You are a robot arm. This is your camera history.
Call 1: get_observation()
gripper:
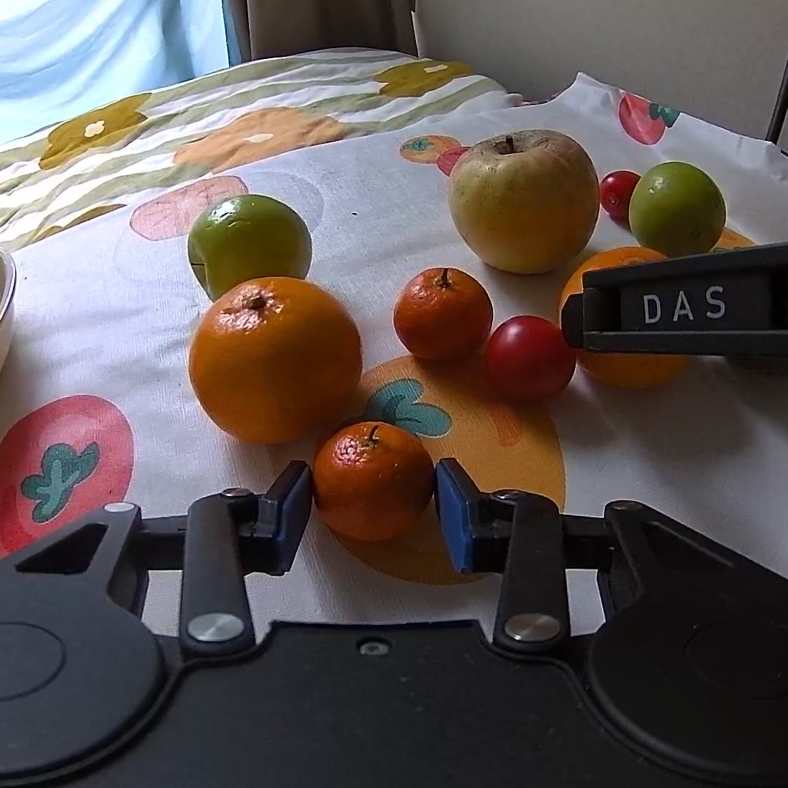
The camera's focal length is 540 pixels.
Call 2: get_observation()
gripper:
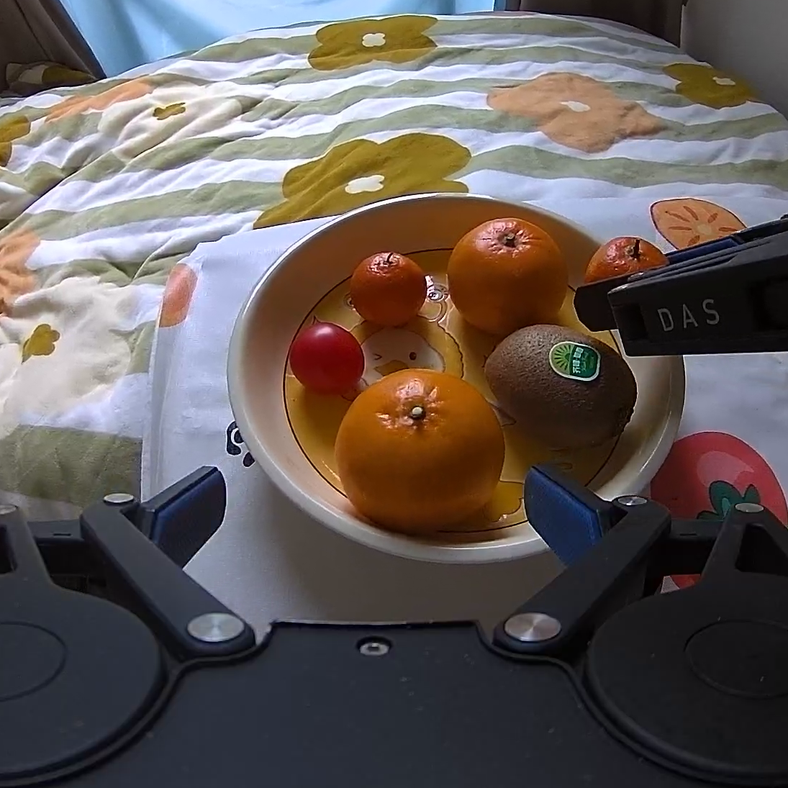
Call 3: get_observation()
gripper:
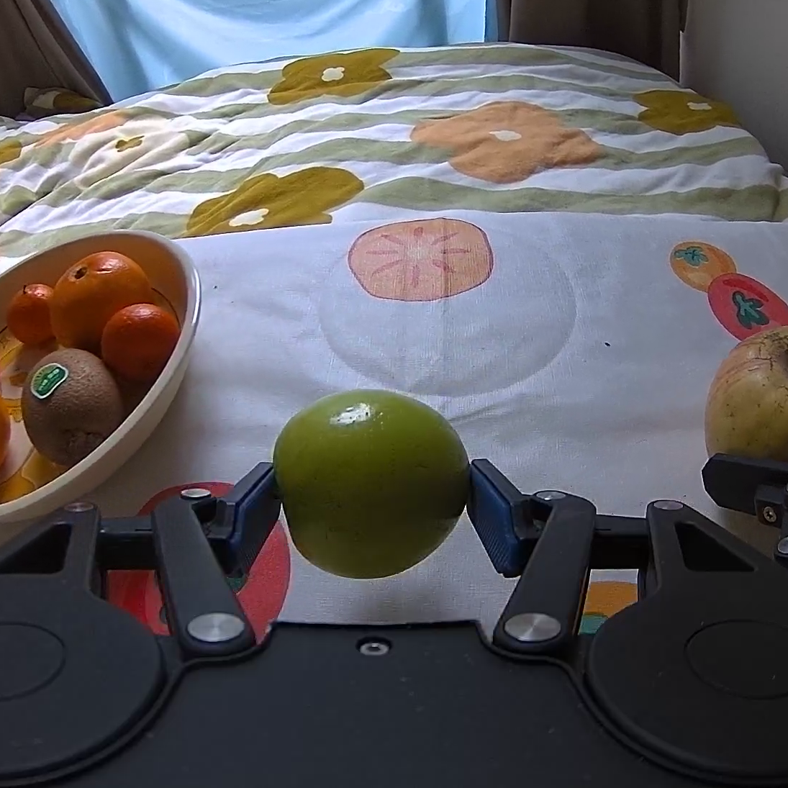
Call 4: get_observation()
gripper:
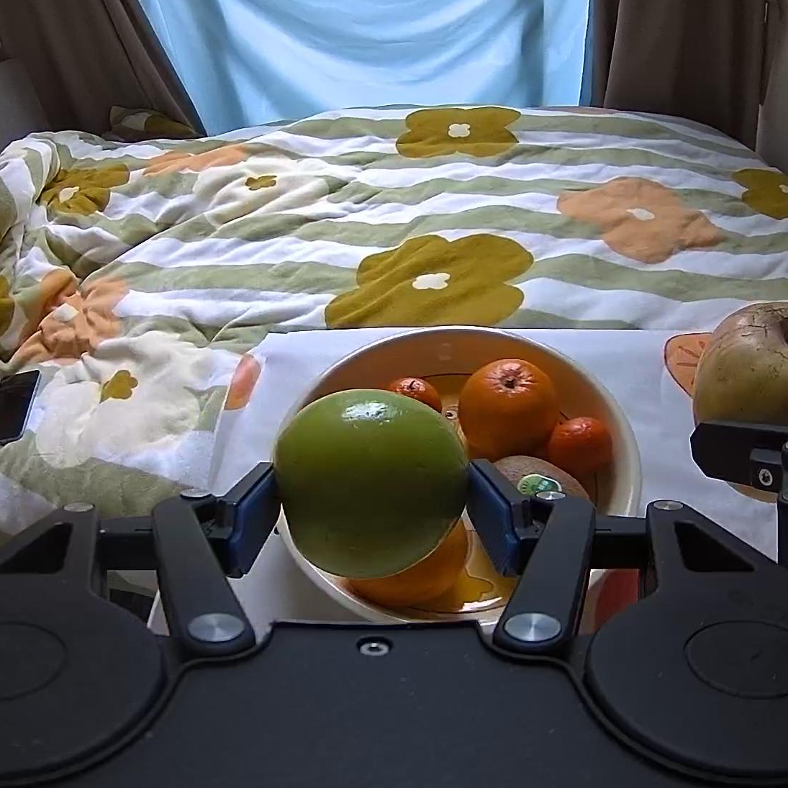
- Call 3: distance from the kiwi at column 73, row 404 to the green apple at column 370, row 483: 14.0 centimetres
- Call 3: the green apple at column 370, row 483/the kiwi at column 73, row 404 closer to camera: the green apple
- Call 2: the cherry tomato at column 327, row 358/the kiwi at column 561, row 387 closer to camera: the kiwi
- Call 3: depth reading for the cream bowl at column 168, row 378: 20.7 centimetres
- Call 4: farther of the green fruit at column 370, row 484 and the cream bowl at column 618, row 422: the cream bowl
